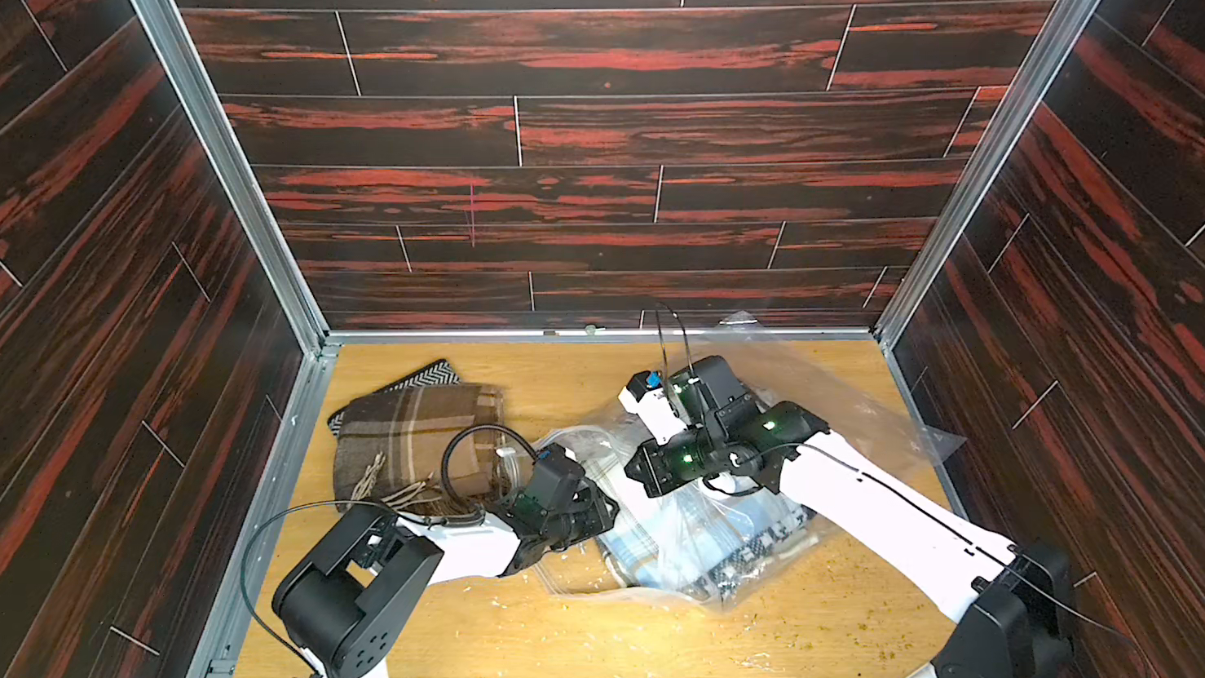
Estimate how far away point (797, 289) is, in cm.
117.3
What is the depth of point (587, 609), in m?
0.88
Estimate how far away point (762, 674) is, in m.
0.83
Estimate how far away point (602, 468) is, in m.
0.94
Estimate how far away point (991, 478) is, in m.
0.95
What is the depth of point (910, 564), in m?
0.49
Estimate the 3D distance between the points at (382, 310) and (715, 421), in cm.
83.8
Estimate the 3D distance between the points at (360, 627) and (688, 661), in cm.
52.9
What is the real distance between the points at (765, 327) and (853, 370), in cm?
19.0
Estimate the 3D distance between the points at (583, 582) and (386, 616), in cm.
47.4
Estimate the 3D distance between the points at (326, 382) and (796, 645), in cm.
94.6
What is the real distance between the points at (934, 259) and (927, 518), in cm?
78.8
